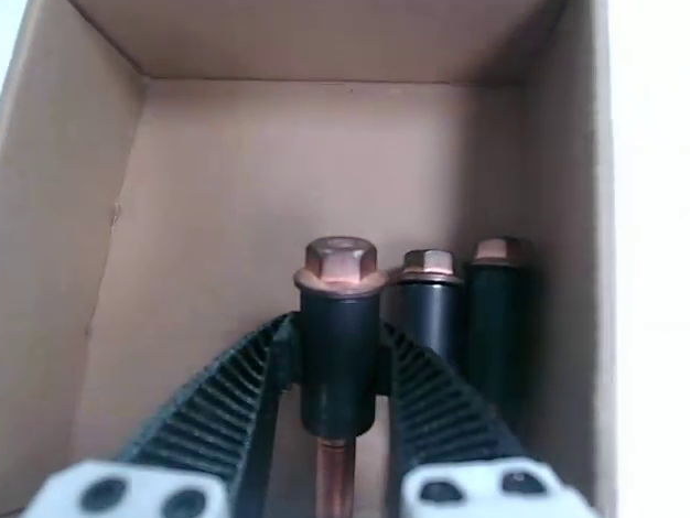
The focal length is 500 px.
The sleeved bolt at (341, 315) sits five inches from the camera.
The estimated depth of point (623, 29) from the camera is five inches.
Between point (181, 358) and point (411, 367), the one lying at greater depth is point (181, 358).
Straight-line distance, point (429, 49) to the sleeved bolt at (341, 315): four inches.
